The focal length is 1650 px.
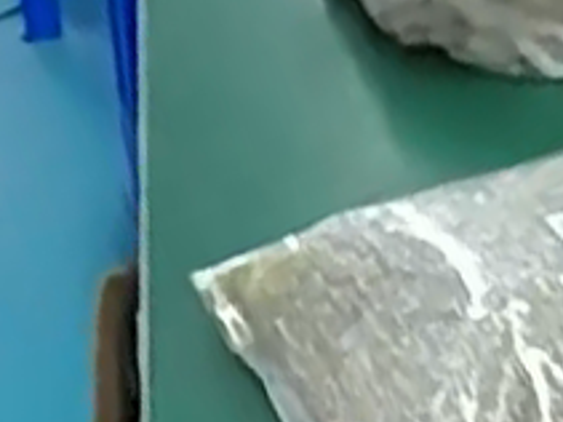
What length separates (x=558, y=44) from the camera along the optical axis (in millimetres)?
765

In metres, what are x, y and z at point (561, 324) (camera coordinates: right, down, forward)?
(0.091, 0.037, 0.535)

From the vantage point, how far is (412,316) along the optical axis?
0.55m

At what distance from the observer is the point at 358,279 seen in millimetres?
581

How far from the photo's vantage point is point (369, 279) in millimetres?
579

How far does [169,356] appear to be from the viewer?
36.38 inches

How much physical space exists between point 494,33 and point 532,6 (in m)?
0.02

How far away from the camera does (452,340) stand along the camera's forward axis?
53.3 cm

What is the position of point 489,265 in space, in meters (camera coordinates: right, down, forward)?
(0.071, 0.019, 0.568)

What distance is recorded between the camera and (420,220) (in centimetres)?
60.8

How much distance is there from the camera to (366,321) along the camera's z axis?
566 millimetres

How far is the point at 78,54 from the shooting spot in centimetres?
289.4

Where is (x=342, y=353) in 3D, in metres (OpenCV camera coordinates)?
(0.021, 0.047, 0.555)
